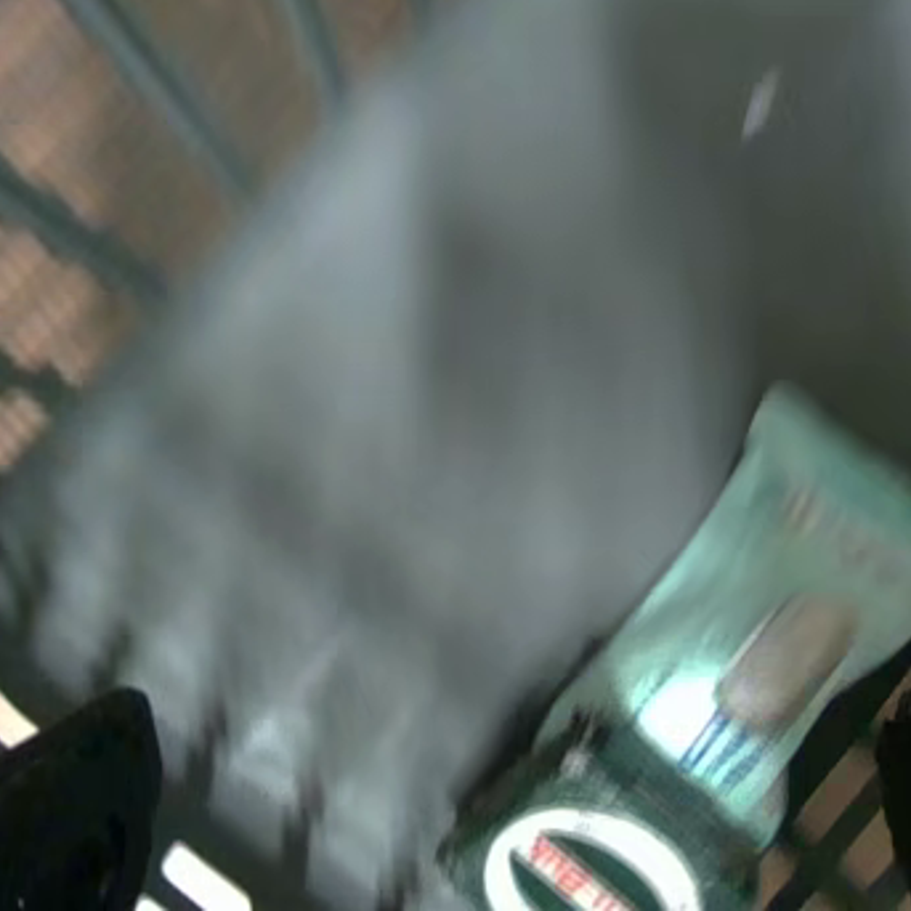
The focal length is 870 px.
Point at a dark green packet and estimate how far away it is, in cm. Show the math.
Position in the image: (588, 832)
Opposite edges: (463, 814), (721, 814)
Size in pixels = 721 - 463 = 258 px
True size ≈ 6.8 cm
Distance = focal length × true size / size in pixels = 870 × 6.8 / 258 = 22.9 cm
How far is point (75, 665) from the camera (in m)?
0.241
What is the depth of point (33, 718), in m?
0.225
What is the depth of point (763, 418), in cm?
24.6
